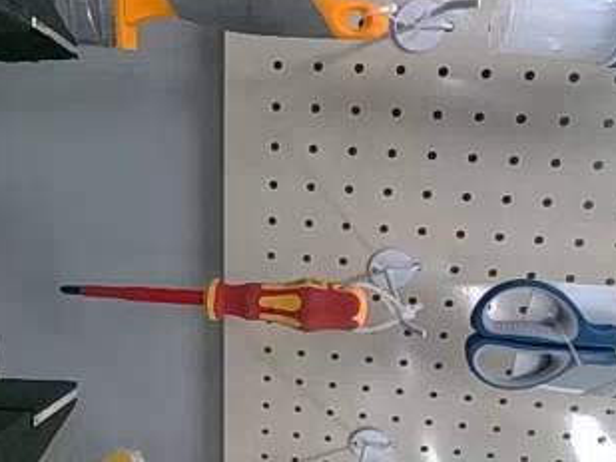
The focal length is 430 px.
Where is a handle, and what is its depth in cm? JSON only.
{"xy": [311, 305], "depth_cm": 25.4}
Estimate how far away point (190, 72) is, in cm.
34.5
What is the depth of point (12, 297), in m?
0.422
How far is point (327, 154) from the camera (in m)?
0.324
